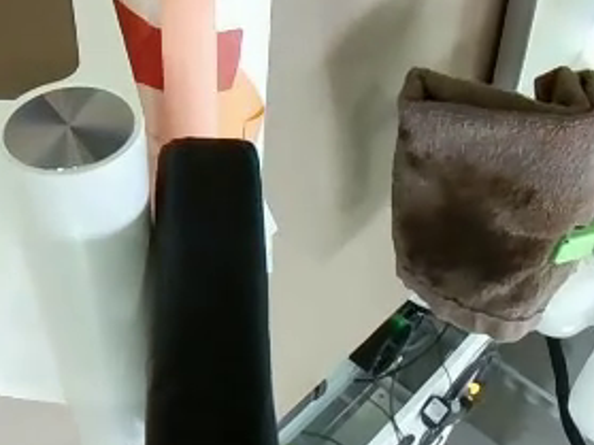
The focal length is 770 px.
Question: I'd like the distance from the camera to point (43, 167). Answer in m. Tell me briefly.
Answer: Its depth is about 0.118 m.

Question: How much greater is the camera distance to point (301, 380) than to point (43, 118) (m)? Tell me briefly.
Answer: Roughly 0.441 m farther from the camera.

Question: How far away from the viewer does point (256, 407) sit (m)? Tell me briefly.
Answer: About 0.107 m.

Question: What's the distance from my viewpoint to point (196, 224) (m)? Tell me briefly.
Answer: Estimated at 0.127 m.

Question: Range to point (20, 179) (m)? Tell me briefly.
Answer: I'd estimate 0.119 m.

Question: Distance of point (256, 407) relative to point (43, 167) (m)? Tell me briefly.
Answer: Looks like 0.050 m.

